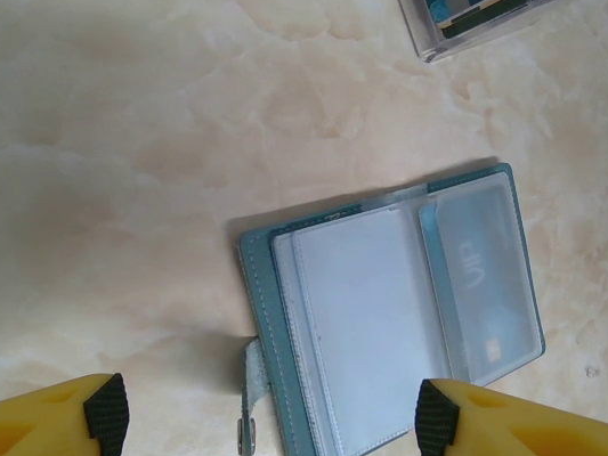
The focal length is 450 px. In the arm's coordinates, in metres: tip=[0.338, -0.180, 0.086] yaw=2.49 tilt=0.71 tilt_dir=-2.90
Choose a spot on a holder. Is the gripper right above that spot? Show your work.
Holder: at (367, 323)
Spot straight below the gripper: (173, 346)
Offset right in the picture: about 0.076 m
Offset up in the picture: about 0.005 m
Picture right, in the arm's axes = (cos(yaw), sin(yaw)) = (cos(2.49), sin(2.49)) = (-0.795, 0.606)
Picture up, in the arm's axes = (-sin(yaw), cos(yaw)) = (-0.606, -0.795)
Move = offset right * picture right + offset up * picture up = 0.076 * (-0.795, 0.606) + 0.005 * (-0.606, -0.795) = (-0.063, 0.042) m
Goal = tip + move = (0.338, -0.180) + (-0.063, 0.042) = (0.275, -0.138) m
Length of the move = sqrt((-0.063)^2 + 0.042^2) = 0.076 m
Lined up (within 0.02 m)? 0.076 >= 0.02, so no
